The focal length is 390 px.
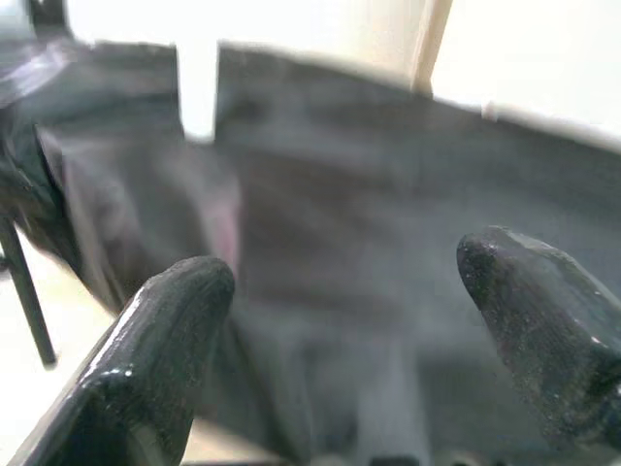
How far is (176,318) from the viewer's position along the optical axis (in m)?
0.071

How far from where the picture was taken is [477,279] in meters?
0.090

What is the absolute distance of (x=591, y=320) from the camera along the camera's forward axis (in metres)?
0.061

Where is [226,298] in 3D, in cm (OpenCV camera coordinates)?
(-2.0, 1.7, 9.5)

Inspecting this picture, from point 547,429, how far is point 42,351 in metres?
1.176

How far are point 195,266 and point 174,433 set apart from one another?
0.112 feet

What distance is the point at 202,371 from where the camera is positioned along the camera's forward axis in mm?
78

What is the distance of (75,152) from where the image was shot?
0.247 metres

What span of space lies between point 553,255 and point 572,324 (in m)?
0.017

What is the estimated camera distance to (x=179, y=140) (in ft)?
0.943

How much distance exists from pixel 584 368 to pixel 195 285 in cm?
7.1

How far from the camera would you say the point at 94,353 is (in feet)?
0.207

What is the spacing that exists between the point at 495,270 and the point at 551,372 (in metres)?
0.022

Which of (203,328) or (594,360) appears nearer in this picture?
(594,360)

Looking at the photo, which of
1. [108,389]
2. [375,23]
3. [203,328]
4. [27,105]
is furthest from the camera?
[375,23]

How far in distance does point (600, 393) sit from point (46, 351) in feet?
3.908

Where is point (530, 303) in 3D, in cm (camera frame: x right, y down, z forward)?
(4.1, 1.4, 7.1)

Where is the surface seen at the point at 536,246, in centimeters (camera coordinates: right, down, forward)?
(4.7, 0.4, 8.0)

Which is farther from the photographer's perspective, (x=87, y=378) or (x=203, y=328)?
(x=203, y=328)

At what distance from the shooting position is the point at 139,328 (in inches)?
2.57

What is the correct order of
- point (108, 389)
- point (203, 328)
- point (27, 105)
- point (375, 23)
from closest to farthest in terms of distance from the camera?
1. point (108, 389)
2. point (203, 328)
3. point (27, 105)
4. point (375, 23)

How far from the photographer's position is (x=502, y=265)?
0.080 meters

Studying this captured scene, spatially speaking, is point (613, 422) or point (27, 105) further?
point (27, 105)
